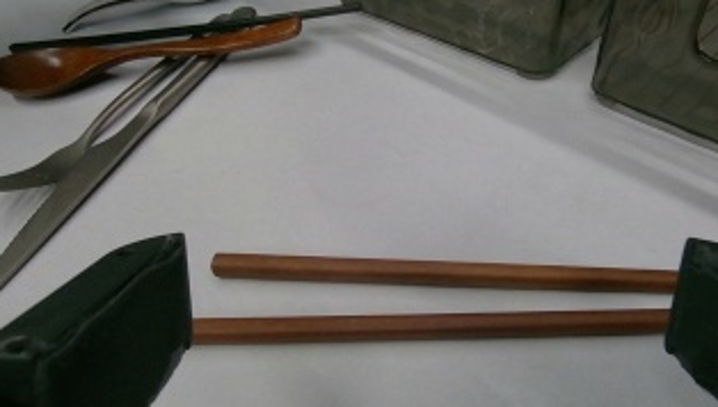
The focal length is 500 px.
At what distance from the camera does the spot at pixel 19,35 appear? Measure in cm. approximately 35.7 centimetres
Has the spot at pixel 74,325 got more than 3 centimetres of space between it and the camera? yes
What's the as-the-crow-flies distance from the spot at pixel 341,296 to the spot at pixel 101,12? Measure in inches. approximately 12.5 inches
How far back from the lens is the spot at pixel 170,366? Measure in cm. approximately 8.5 centimetres
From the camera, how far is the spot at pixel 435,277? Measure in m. approximately 0.159 metres
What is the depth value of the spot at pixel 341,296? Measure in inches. approximately 6.4 inches
